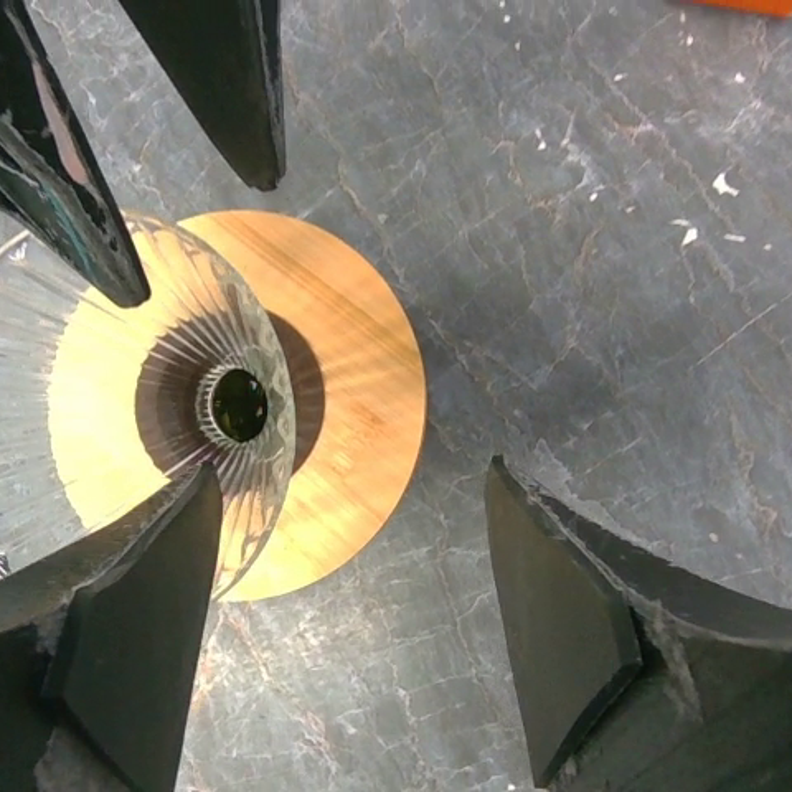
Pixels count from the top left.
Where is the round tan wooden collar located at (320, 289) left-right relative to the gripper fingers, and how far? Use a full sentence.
Centering the tool tip on the round tan wooden collar calls for a sideways translation of 1.0 centimetres left.

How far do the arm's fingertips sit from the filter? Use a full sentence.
The distance from the fingertips to the filter is 9.5 centimetres.

